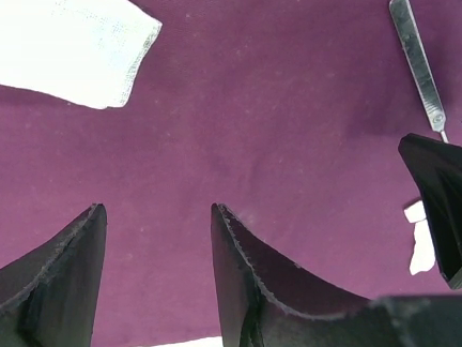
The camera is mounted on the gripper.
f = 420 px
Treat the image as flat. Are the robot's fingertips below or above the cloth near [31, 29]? Below.
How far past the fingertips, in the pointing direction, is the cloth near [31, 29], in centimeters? 5.2 cm.
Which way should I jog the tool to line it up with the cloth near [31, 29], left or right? Left.
